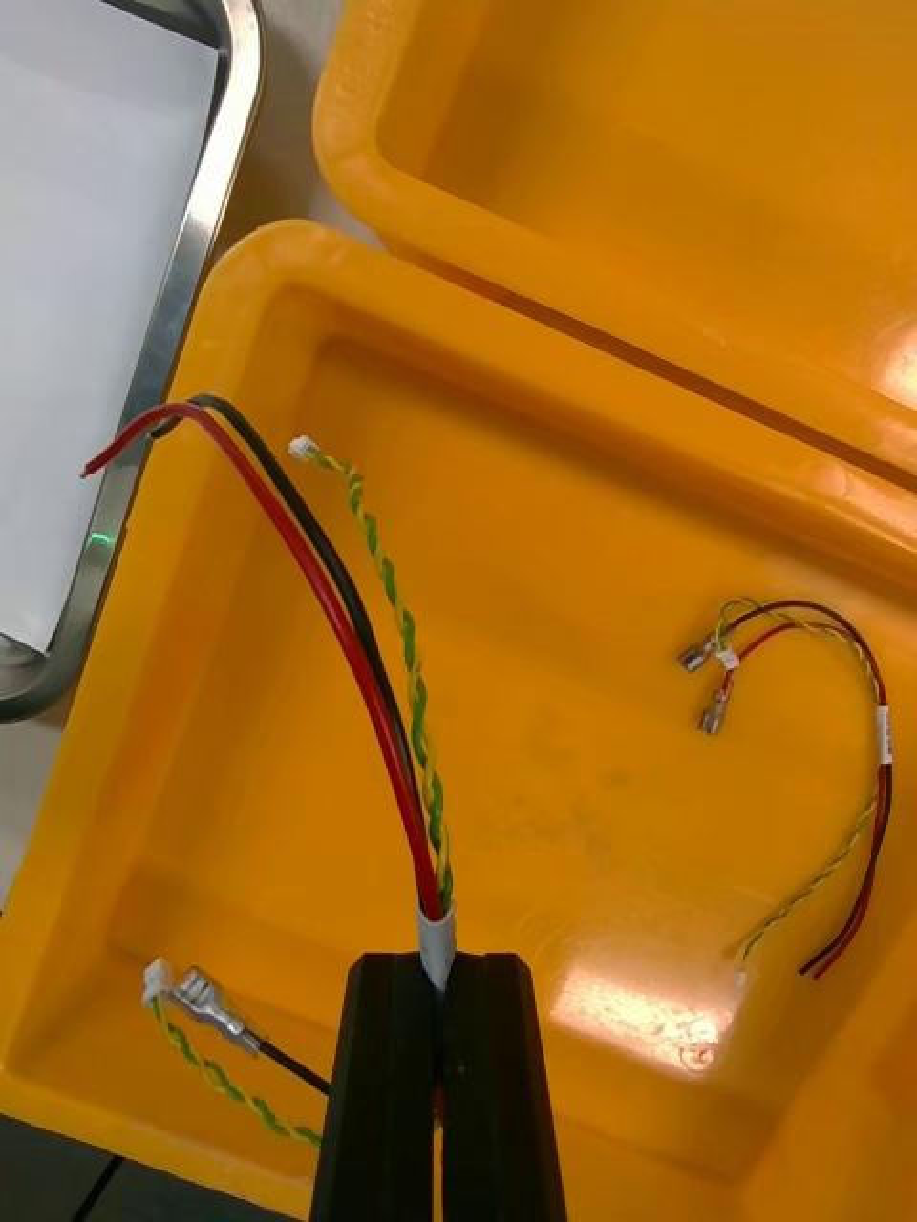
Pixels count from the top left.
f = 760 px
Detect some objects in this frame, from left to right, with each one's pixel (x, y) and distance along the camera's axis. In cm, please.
1. metal tray: [31, 680], 26.0 cm
2. white paper sheet: [104, 109], 23.9 cm
3. yellow plastic bin: [558, 516], 26.8 cm
4. yellow plastic bin: [721, 193], 24.2 cm

